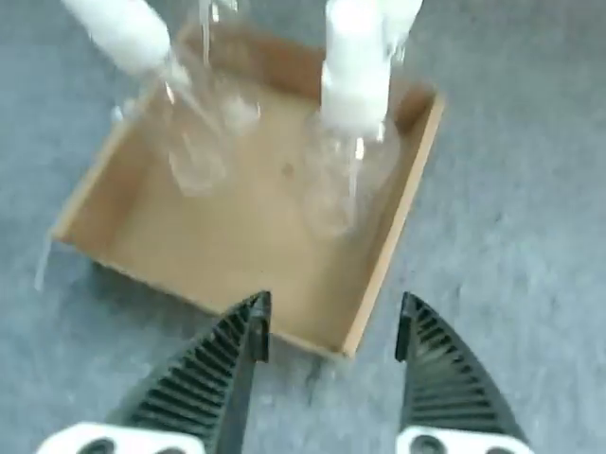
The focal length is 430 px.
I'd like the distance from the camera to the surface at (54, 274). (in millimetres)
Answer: 233 millimetres
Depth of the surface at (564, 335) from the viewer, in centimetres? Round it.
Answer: 23 centimetres
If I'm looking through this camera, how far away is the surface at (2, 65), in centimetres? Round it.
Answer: 27 centimetres
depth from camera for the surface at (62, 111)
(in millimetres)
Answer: 263 millimetres
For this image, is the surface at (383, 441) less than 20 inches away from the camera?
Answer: Yes
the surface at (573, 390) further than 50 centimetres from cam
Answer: No
